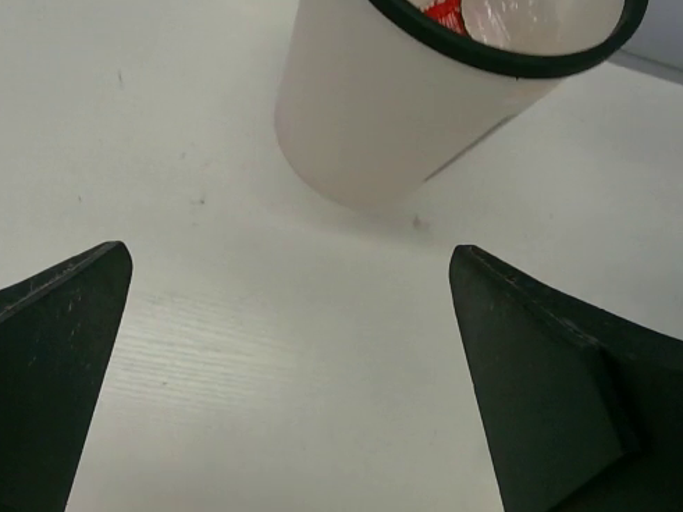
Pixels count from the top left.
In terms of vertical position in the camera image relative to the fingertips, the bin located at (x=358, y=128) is further up.
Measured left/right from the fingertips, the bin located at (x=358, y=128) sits 3.6 centimetres right.
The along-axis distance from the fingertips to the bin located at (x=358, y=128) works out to 17.4 centimetres.
